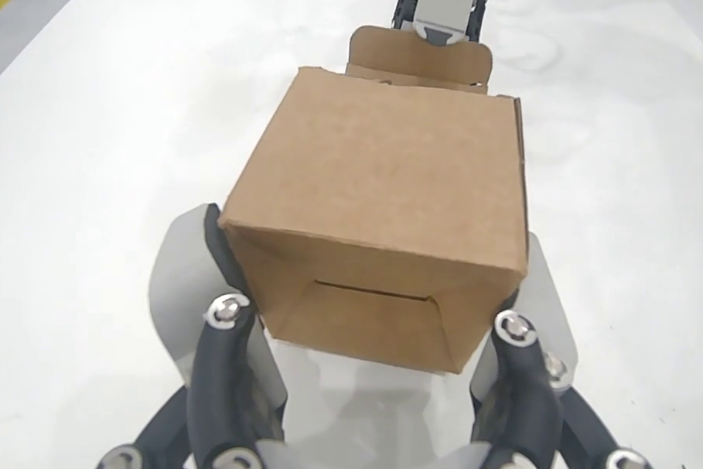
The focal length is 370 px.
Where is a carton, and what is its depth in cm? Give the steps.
Position in the image: (381, 182)
Endpoints: (244, 170), (527, 222)
Apparent size = √((527 - 244)² + (222 - 170)²) = 288 px
True size ≈ 7.9 cm
Depth = focal length × true size / apparent size = 370 × 7.9 / 288 = 10.1 cm
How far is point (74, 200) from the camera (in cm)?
19.8
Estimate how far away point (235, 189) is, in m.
0.10
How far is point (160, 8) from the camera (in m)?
0.31
